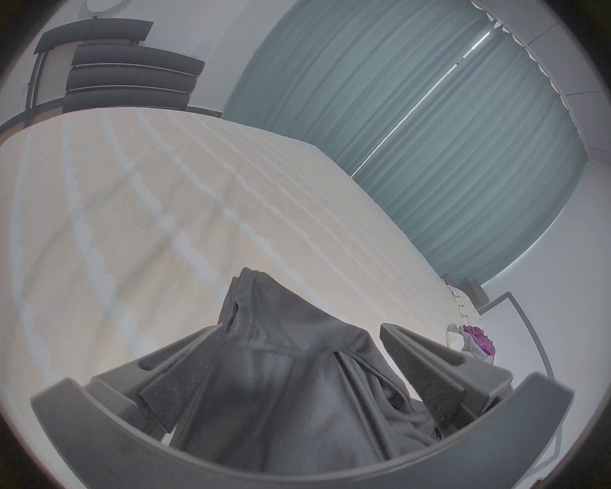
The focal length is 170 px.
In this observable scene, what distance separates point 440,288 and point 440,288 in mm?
19

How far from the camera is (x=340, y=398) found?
0.12 m

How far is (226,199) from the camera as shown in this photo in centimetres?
21.3

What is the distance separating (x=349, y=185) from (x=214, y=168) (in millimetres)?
739

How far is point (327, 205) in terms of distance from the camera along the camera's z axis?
1.382 feet

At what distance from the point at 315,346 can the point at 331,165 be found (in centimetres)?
95.6

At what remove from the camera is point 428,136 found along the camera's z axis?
99.3 cm

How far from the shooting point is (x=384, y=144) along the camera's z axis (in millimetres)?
1156

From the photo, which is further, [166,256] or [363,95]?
[363,95]

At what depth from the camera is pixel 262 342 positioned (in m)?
0.12

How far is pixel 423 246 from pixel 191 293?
169.9 centimetres

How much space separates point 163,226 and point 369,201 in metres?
0.96

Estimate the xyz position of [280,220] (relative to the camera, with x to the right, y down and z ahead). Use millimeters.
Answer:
(-39, -37, 257)

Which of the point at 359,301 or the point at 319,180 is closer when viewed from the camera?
the point at 359,301

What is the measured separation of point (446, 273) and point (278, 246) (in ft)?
6.08

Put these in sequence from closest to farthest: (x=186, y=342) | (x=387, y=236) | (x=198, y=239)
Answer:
(x=186, y=342), (x=198, y=239), (x=387, y=236)

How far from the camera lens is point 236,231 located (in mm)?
189

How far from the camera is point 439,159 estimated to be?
3.380 feet

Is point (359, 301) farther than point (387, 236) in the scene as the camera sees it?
No

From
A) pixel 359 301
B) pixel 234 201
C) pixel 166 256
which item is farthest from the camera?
pixel 359 301

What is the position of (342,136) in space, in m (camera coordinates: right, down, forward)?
(0.310, -0.901, 1.253)

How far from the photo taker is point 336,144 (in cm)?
129.5

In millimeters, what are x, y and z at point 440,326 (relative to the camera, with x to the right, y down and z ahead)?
(460, 278, 442)
